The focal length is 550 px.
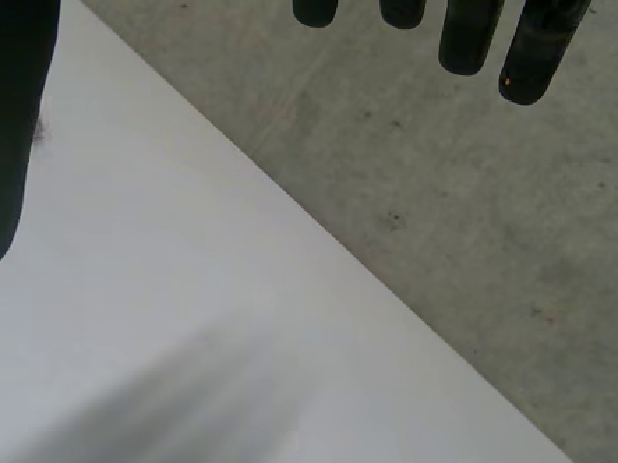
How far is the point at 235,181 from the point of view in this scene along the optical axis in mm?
680

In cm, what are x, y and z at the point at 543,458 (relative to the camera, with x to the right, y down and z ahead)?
(26.5, 25.7, 62.8)

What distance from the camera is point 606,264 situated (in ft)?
2.050

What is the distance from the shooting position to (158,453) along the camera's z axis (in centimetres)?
32.1

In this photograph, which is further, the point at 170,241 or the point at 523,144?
the point at 523,144

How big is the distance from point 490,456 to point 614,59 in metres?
0.433

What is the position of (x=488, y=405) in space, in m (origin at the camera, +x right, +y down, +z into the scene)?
(0.209, 0.202, 0.646)

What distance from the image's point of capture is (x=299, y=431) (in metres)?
0.406

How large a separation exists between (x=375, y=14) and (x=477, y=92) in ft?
0.514

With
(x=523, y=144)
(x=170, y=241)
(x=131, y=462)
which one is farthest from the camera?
(x=523, y=144)

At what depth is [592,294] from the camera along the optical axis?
63.6 centimetres

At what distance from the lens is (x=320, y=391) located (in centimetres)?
45.9

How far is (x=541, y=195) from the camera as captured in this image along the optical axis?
0.637m

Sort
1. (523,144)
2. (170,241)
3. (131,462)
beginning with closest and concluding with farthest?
(131,462)
(170,241)
(523,144)

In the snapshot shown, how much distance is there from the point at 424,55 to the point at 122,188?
0.385m

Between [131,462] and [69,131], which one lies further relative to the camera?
[69,131]

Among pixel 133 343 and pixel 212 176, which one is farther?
pixel 212 176

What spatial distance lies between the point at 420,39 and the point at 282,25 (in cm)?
18.3

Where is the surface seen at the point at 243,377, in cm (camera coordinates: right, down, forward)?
(-4.9, 10.9, 41.3)

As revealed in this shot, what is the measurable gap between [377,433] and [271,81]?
473 mm

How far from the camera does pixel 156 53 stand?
79.6 centimetres

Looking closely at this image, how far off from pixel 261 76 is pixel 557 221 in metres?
0.415

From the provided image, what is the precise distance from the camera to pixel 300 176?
29.35 inches
